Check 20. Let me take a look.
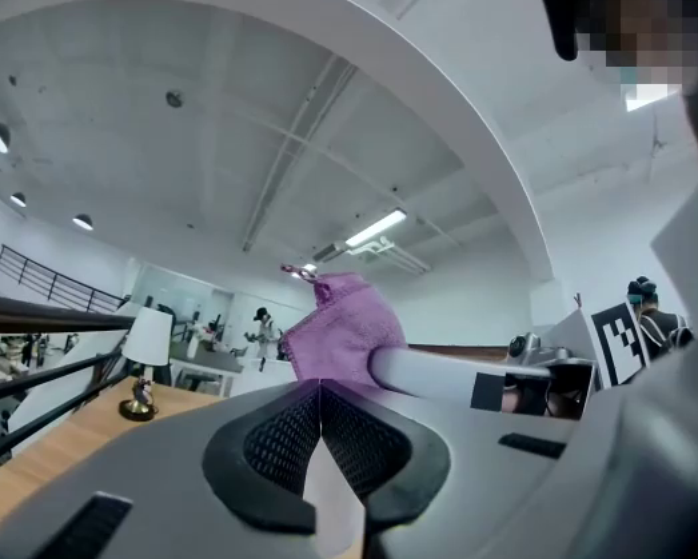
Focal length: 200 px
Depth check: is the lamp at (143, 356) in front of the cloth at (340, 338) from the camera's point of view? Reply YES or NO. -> NO
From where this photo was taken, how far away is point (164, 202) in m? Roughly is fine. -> Approximately 3.7 m
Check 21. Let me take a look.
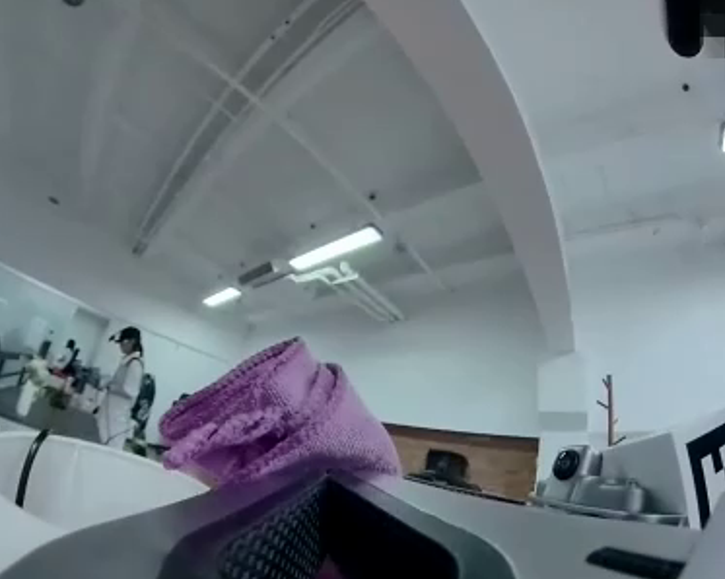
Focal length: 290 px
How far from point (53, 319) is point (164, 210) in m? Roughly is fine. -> Approximately 3.4 m
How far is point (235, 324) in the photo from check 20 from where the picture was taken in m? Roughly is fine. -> Approximately 5.5 m
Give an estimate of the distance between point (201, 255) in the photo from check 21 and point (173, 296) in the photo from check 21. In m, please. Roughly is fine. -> Approximately 1.4 m
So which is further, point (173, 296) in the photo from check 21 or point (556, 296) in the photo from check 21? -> Point (173, 296) in the photo from check 21
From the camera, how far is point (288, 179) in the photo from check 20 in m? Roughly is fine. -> Approximately 2.8 m
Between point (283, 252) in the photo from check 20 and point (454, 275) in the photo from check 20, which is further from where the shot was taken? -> Point (283, 252) in the photo from check 20
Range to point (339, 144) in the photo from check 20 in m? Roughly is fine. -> Approximately 2.4 m
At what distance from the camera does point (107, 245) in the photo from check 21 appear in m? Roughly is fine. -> Approximately 4.5 m
